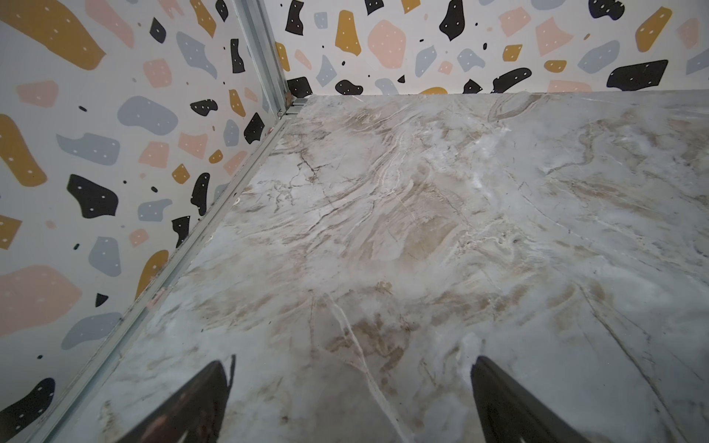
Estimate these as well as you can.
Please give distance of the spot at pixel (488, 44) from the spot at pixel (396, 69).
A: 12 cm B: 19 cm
A
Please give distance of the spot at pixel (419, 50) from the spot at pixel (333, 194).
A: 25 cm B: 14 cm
A
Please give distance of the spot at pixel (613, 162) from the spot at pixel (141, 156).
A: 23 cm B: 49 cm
B
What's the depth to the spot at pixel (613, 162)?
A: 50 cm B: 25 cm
B
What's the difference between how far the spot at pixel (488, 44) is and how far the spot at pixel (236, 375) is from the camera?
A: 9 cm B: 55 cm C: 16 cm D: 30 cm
C
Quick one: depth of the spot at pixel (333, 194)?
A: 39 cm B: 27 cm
B
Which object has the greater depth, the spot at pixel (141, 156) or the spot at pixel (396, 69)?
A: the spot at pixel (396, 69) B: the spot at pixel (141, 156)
A
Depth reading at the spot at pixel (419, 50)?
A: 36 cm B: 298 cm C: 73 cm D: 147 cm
A
